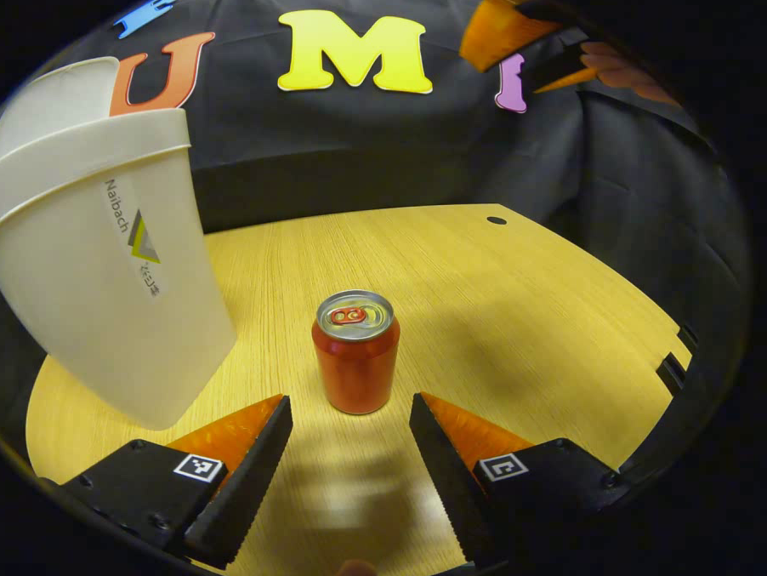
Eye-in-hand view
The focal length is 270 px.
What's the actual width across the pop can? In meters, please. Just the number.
0.052
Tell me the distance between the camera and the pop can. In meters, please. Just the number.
0.158
